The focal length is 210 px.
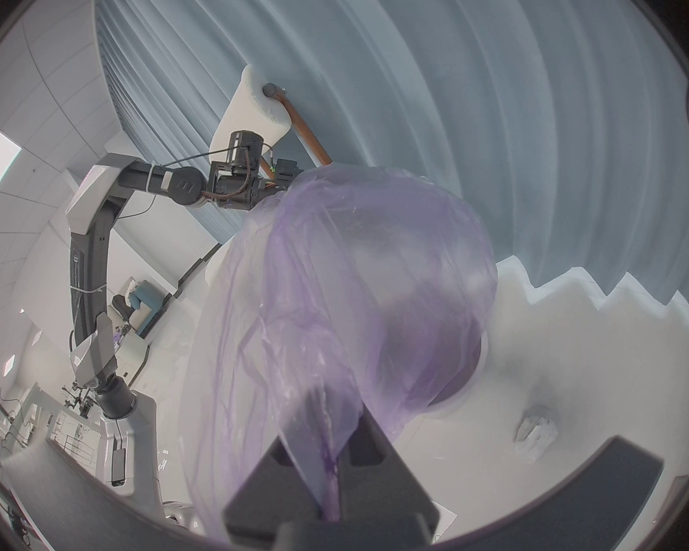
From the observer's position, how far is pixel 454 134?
34.4 centimetres

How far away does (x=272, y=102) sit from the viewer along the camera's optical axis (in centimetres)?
32.9

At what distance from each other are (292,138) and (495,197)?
25.04 inches

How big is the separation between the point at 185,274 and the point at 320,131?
10.806ft

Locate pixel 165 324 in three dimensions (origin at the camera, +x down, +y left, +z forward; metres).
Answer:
(0.612, 2.258, 2.004)

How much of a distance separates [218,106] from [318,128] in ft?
1.650

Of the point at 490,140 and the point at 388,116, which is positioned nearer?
the point at 490,140

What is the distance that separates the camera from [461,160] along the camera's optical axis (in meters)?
0.376

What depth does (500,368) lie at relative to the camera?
39.8 cm

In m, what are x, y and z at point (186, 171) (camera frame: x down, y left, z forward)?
(-0.159, 0.233, 0.236)

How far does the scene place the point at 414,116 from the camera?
398 millimetres

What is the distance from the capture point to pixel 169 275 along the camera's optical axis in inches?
97.34

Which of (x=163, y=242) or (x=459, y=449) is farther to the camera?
(x=163, y=242)

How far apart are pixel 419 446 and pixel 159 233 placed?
353.6 cm

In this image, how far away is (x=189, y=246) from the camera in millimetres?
2626

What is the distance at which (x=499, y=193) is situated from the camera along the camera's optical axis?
419 mm

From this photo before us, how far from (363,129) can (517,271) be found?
0.592 m

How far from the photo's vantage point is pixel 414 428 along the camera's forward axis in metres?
0.405

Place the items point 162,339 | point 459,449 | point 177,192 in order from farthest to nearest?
1. point 162,339
2. point 459,449
3. point 177,192

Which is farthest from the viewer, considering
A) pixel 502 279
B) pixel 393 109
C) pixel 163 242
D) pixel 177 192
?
pixel 163 242

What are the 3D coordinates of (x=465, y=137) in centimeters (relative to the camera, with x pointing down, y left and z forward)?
(-28.8, -25.7, 34.7)

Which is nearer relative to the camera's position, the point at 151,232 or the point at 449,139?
the point at 449,139

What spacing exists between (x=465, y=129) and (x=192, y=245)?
3.477m
